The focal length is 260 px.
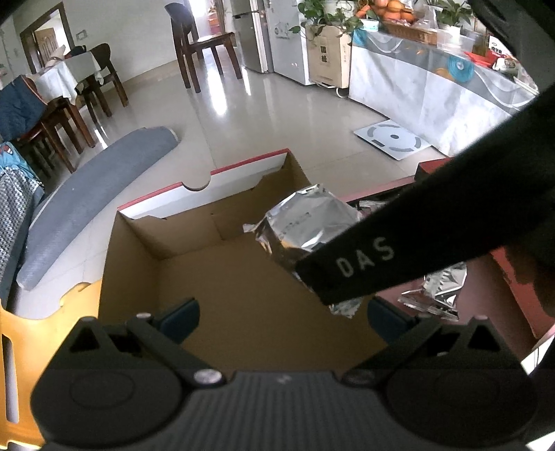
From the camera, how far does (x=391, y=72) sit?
35.04 inches

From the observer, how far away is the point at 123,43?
222.1 cm

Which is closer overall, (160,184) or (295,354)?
(295,354)

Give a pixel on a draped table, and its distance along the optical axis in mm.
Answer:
(434,80), 707 mm

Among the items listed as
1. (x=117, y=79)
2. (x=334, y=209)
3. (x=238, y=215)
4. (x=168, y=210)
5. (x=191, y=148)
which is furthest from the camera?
(x=117, y=79)

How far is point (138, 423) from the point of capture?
0.037 meters

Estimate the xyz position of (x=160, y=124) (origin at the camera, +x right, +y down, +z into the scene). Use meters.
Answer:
(-0.775, -0.721, 1.389)

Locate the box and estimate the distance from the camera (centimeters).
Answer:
(222,284), 32.4 centimeters

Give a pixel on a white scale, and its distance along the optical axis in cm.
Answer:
(394, 137), 94.1 cm

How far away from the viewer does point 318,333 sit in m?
0.271

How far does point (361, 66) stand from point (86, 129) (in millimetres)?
1862

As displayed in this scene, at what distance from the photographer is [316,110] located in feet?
3.902

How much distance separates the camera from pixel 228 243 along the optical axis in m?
0.365

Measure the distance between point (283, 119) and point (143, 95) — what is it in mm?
1946

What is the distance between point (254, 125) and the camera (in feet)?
3.795

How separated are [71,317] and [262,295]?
1.105 feet

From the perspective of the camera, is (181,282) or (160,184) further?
(160,184)

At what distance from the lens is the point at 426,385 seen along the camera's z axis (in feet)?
0.160

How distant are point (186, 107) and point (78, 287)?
1542mm

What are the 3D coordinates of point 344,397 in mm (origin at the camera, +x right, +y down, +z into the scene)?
(14, 36, 50)
